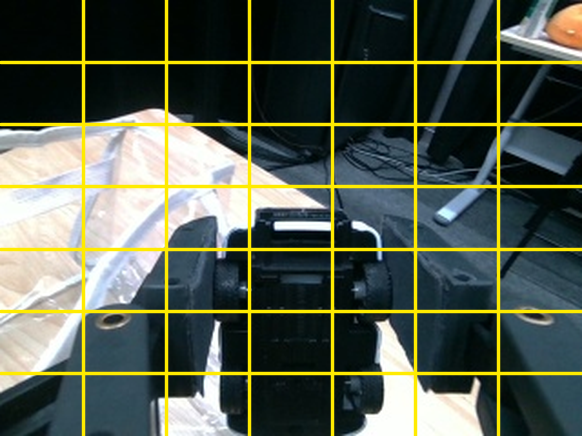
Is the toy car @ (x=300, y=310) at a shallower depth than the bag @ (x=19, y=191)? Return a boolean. true
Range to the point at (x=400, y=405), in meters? ~0.34 m
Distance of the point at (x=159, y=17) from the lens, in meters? ~1.34 m
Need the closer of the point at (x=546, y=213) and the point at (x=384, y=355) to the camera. the point at (x=384, y=355)
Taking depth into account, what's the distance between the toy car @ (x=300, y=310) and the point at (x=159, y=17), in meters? ~1.52 m
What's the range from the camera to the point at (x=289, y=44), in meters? ~1.51 m
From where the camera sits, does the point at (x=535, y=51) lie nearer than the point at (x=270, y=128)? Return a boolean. true
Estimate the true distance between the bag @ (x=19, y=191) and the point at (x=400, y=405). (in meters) ~0.35 m
